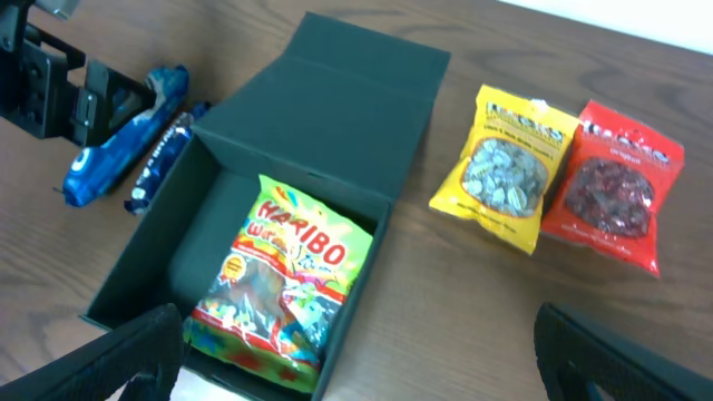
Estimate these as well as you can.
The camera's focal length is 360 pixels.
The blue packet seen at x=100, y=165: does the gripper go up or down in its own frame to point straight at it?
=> down
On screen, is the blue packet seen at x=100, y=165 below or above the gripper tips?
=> above
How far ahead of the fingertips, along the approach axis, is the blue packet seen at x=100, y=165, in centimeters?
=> 28.2
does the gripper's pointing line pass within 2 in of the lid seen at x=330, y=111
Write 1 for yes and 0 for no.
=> 1
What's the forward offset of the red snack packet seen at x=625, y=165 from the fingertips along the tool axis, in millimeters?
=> 276
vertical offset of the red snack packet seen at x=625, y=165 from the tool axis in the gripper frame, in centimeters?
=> down: 4.9
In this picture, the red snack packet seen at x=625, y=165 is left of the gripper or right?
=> right
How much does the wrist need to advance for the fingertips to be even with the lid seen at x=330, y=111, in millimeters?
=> 317
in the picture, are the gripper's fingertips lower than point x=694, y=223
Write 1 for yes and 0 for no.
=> 1
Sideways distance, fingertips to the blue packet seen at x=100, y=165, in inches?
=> left: 10.5
